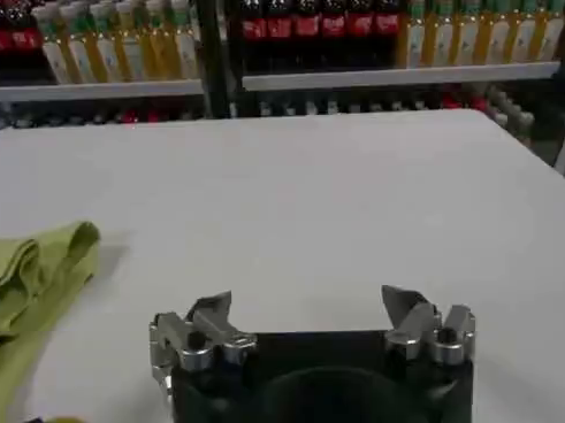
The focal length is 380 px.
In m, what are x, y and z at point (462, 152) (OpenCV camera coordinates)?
(0.241, -0.079, 0.500)

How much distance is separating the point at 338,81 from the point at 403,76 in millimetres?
181

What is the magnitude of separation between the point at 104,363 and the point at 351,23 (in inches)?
40.01

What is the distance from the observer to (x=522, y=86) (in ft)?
3.90

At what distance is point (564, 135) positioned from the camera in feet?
3.49

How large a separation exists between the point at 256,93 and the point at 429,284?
108.1cm

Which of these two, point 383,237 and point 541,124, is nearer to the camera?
point 383,237

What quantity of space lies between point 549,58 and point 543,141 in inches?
9.93

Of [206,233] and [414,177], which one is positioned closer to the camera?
[206,233]

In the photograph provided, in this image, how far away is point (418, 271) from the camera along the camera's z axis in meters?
0.32

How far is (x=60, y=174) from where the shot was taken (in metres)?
0.50

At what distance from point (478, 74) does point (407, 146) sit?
2.312ft

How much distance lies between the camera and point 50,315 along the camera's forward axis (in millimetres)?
301

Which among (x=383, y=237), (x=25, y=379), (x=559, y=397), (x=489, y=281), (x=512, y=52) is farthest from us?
(x=512, y=52)

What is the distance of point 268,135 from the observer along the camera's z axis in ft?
1.89

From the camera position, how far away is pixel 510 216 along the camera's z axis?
377mm

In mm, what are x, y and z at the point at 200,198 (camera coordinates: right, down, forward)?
(-92, -15, 437)

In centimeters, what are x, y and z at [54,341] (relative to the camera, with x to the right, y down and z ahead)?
(-16.5, 9.5, 28.1)

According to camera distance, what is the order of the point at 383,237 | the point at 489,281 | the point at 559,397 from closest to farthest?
1. the point at 559,397
2. the point at 489,281
3. the point at 383,237

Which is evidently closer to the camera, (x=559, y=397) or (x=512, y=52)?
(x=559, y=397)

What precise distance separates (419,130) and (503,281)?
0.32m

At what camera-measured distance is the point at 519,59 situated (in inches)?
40.88

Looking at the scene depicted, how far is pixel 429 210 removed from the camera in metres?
0.39
